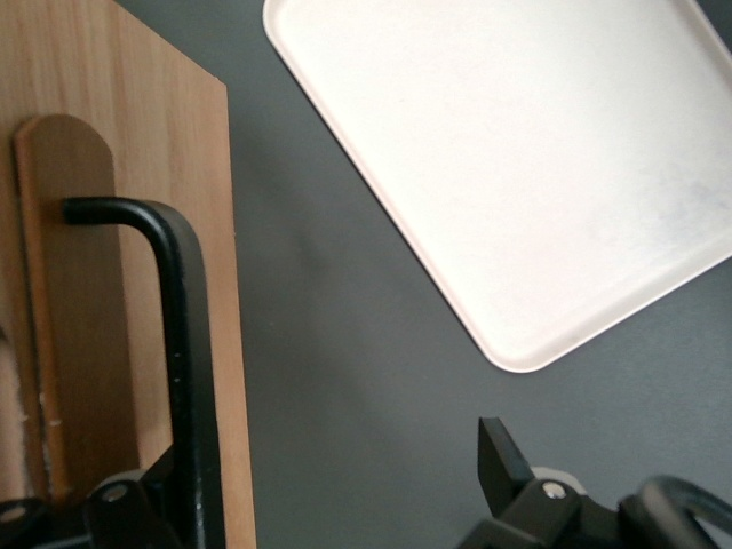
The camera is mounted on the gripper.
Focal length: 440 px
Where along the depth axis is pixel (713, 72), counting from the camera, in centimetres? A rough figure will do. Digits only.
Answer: 33
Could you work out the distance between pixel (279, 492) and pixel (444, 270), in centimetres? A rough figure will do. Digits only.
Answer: 26
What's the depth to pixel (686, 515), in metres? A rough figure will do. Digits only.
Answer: 0.09
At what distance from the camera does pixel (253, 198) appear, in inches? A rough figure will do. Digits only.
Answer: 15
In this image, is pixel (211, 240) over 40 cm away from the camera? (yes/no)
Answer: No
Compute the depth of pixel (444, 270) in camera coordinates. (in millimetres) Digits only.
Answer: 373
